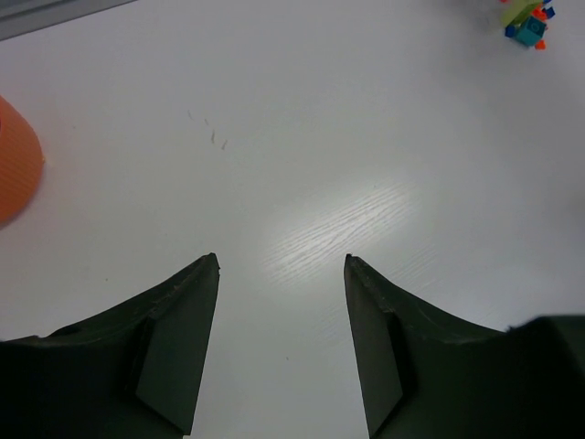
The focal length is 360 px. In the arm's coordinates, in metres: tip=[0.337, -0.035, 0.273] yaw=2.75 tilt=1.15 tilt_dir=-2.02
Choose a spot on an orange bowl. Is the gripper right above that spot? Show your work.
Orange bowl: pixel (21, 155)
Spot straight below the gripper: (257, 301)
Gap right in the image ≈ -0.232 m
Gap up in the image ≈ 0.132 m
Image right, in the arm's axes = (cos(yaw), sin(yaw)) = (cos(2.75), sin(2.75)) = (-0.924, 0.382)
Image up, in the arm's axes = (-sin(yaw), cos(yaw)) = (-0.382, -0.924)
Move = gap right * image right + gap up * image up = -0.232 * (-0.924, 0.382) + 0.132 * (-0.382, -0.924) = (0.164, -0.211) m
New position = tip + move = (0.337, -0.035) + (0.164, -0.211) = (0.501, -0.246) m
Length of the move = sqrt(0.164^2 + (-0.211)^2) = 0.267 m
Lined up (within 0.02 m)? 0.267 >= 0.02, so no
